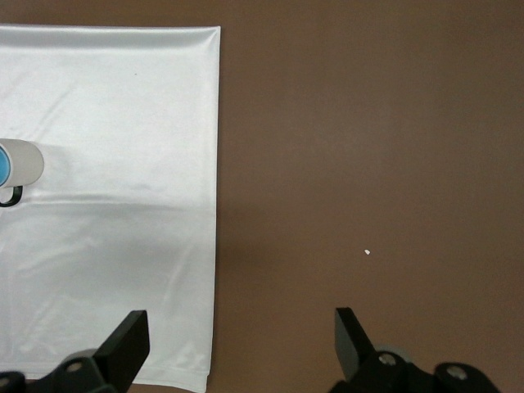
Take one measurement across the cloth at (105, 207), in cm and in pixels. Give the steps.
Real size: about 40.7 cm
Endpoints: (12, 207), (216, 209)
Size in the image = sqrt((216 - 12)^2 + (209 - 207)^2) = 204 px
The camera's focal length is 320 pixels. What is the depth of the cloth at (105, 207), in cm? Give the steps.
Distance from the camera = focal length * real size / size in the image = 320 * 40.7 / 204 = 63.8 cm
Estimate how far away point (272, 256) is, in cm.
61.7
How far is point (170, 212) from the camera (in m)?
0.615
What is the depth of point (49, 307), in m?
0.642
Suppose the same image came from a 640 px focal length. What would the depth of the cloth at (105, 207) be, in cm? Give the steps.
Distance from the camera = focal length * real size / size in the image = 640 * 40.7 / 204 = 127.7 cm
